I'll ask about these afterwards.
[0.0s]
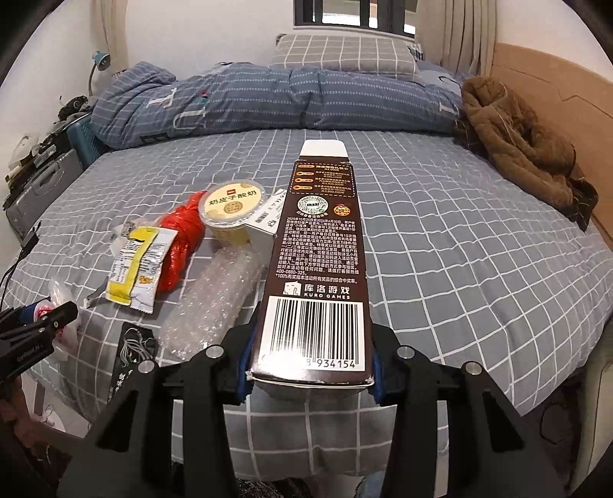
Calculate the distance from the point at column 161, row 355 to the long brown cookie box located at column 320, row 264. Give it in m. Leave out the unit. 0.205
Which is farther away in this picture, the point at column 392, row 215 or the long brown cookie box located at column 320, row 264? point at column 392, row 215
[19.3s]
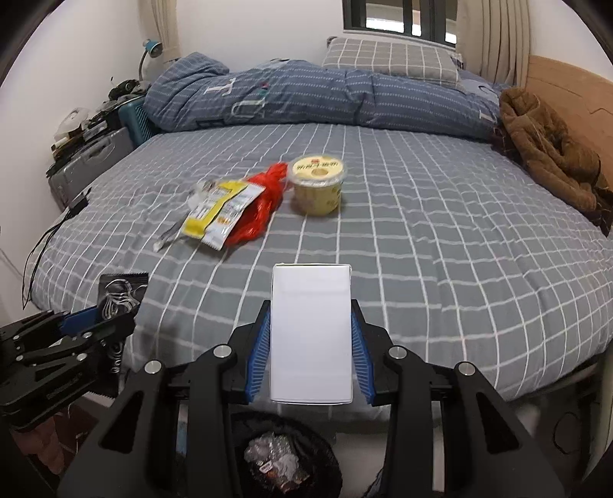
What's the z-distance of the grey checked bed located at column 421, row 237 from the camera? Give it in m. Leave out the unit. 0.308
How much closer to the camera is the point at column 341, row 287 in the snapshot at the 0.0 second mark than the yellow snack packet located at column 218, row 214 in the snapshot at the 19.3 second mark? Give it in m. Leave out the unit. 0.198
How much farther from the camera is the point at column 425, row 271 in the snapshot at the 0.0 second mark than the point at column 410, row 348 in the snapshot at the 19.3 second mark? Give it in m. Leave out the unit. 0.084
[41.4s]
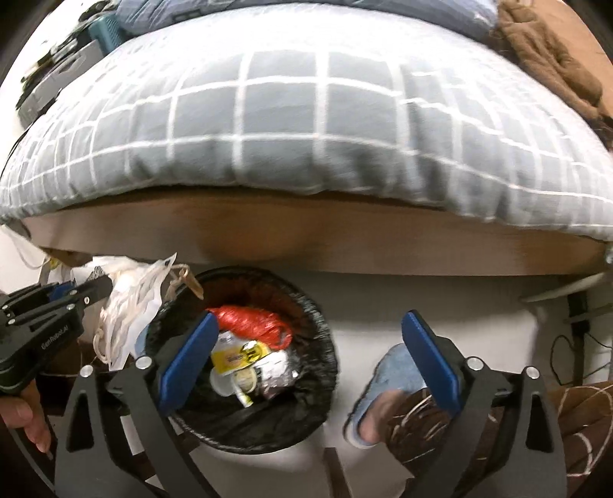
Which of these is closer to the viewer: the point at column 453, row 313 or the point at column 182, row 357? point at column 182, row 357
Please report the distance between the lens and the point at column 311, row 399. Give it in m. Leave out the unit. 0.283
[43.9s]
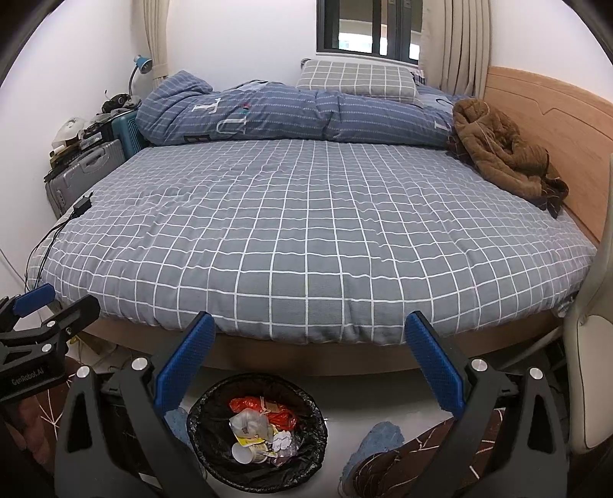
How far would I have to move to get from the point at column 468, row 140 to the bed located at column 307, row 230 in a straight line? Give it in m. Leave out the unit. 0.845
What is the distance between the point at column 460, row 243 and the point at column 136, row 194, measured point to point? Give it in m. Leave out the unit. 0.835
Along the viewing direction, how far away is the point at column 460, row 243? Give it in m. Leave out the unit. 0.392
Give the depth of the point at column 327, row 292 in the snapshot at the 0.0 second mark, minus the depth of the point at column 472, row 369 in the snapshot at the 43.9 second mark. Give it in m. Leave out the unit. 0.033
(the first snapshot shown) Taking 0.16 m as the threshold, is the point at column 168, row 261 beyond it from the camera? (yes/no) yes
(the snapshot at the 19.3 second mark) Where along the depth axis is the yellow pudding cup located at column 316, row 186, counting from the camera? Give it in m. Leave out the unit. 0.305
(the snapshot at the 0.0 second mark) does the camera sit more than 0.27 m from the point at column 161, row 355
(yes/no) no
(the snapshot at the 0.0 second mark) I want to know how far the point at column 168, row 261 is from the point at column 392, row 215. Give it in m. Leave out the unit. 0.329
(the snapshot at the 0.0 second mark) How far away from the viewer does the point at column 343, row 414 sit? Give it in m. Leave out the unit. 0.164
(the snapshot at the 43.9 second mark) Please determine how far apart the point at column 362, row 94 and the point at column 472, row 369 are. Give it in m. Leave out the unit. 1.165
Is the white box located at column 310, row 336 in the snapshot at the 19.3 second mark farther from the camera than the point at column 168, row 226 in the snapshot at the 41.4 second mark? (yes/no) no
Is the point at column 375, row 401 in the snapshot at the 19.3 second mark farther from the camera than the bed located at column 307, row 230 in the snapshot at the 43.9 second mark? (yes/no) no
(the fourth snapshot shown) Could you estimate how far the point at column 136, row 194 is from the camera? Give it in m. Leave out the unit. 0.544
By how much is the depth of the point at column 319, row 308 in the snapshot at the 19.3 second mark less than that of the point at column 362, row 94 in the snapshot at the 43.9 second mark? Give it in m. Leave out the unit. 0.814
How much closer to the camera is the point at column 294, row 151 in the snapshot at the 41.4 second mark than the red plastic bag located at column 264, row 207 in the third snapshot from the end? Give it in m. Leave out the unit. 0.196
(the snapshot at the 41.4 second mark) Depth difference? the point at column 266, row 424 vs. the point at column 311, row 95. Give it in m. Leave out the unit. 0.176
